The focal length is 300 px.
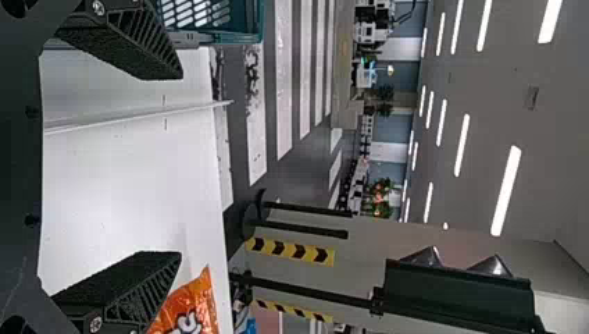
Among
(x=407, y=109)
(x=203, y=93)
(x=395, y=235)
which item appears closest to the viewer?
(x=203, y=93)

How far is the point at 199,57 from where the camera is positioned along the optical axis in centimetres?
53.7

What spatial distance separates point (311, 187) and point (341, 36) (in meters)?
3.42

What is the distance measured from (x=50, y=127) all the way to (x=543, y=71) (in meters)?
4.23

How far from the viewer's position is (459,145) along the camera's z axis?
6.07 meters

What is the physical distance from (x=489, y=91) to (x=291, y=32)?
347.1 centimetres

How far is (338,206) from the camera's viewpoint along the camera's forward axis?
365.86 inches

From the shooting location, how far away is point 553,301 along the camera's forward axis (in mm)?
2063

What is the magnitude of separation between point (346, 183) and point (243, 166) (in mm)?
8388

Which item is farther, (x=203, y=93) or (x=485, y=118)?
(x=485, y=118)

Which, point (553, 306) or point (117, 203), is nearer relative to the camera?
point (117, 203)

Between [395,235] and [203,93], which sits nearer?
[203,93]

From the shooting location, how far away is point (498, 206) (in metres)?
3.93

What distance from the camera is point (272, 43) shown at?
9.488ft

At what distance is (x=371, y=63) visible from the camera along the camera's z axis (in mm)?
8944

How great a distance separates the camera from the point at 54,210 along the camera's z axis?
0.31 m

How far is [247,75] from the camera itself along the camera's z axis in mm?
2431

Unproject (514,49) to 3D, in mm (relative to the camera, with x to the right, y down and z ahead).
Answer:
(2929, -1548, 3972)

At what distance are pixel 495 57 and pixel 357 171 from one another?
7.85m

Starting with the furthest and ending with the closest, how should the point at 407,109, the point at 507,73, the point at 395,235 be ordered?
the point at 407,109 > the point at 507,73 > the point at 395,235

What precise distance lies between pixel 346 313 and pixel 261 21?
2.73 metres

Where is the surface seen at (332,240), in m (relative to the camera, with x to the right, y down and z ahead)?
(0.352, 0.689, 2.793)

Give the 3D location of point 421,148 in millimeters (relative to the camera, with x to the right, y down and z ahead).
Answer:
(4575, -628, 10839)
